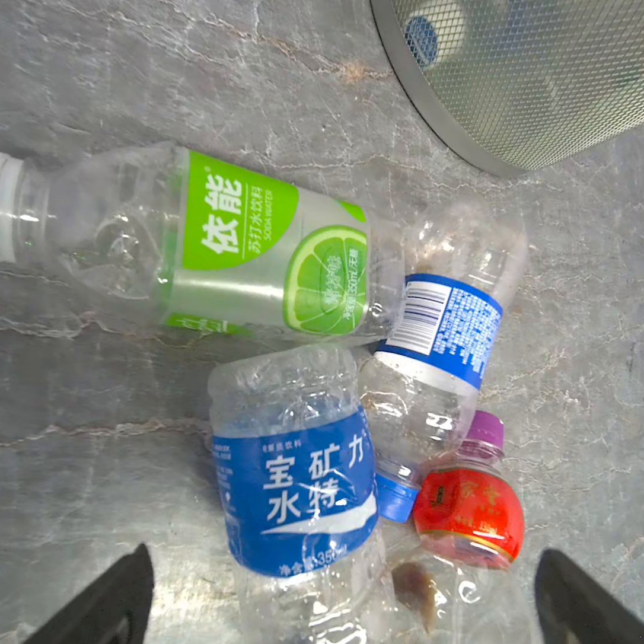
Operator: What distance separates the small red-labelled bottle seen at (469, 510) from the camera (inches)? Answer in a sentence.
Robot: In this image, the depth of the small red-labelled bottle seen at (469, 510) is roughly 8.0 inches.
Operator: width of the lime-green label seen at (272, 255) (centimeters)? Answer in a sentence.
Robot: The true width of the lime-green label seen at (272, 255) is 7.1 centimeters.
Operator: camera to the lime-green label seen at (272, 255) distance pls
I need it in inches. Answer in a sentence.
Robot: The lime-green label seen at (272, 255) sits 5.8 inches from the camera.
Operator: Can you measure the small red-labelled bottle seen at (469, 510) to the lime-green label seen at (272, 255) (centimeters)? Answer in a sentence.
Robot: The distance from the small red-labelled bottle seen at (469, 510) to the lime-green label seen at (272, 255) is 15.2 centimeters.
